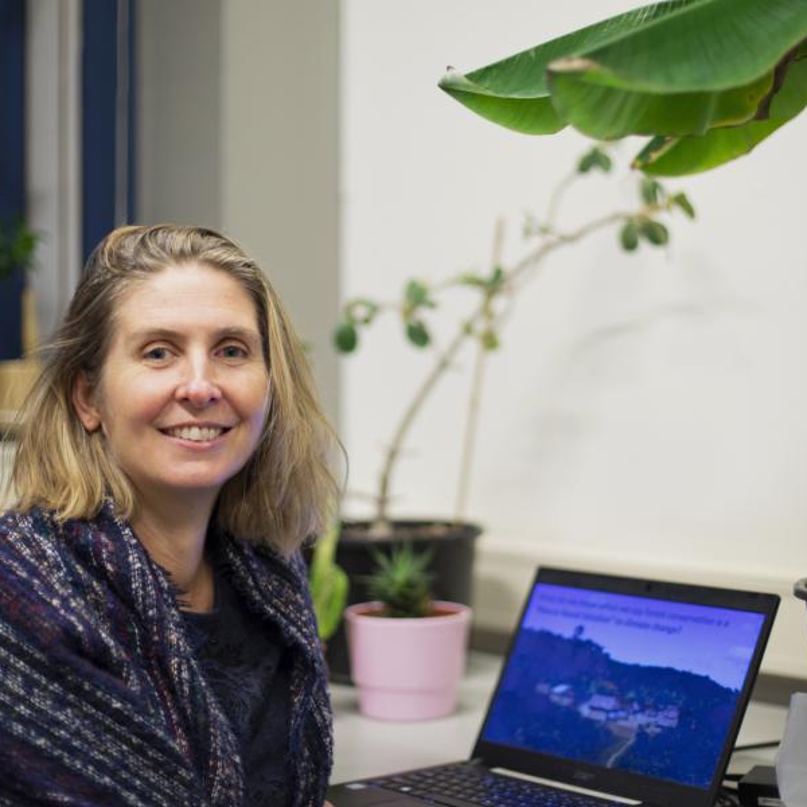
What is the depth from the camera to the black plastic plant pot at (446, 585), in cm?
168.2
